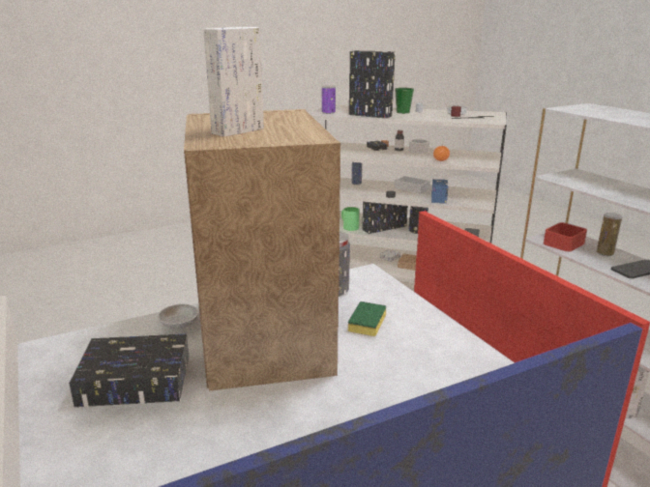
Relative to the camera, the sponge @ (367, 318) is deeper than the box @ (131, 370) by 223 millimetres.
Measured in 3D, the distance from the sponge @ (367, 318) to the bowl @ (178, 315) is 423 millimetres.
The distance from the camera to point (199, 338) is 1180 millimetres.
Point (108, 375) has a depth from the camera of 973 millimetres.
